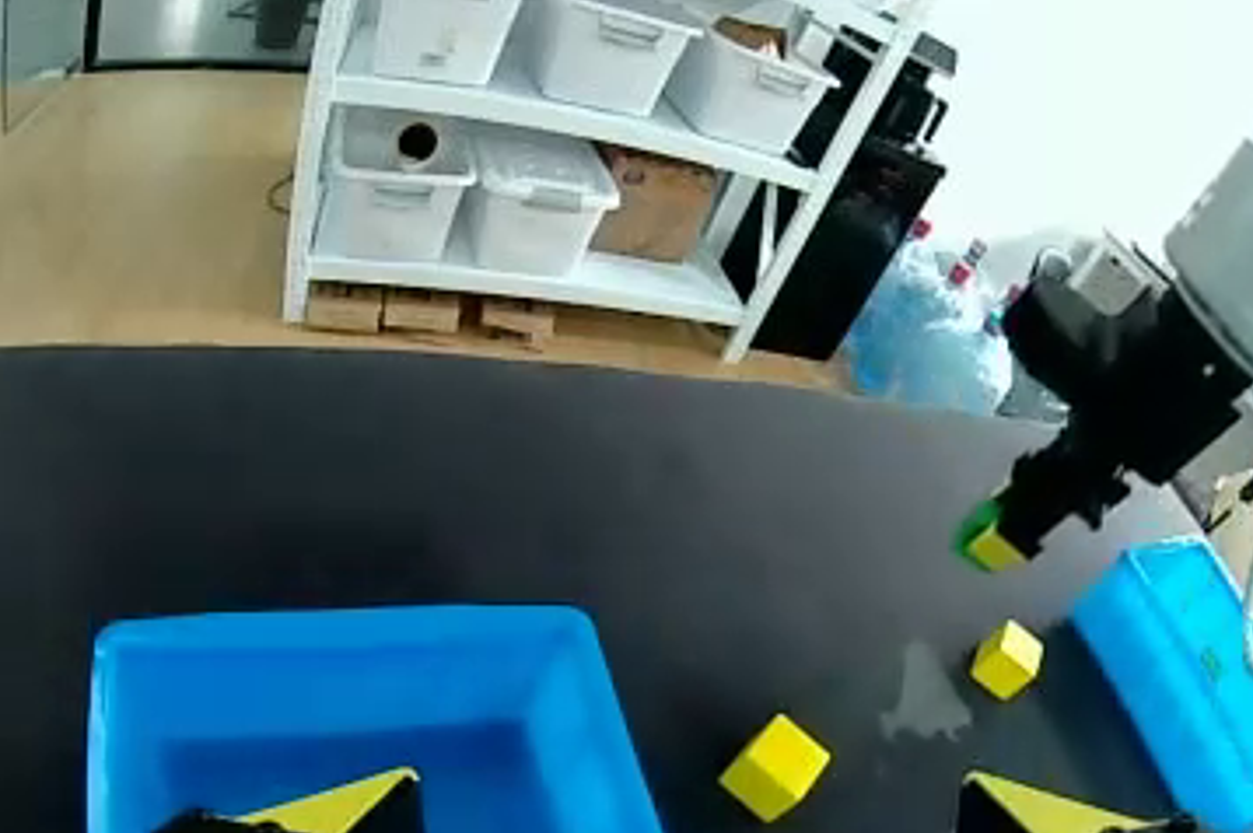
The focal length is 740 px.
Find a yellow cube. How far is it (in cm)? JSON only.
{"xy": [782, 761], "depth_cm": 29.4}
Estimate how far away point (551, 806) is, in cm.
26.5
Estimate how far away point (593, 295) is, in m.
1.595
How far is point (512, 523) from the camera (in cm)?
35.7
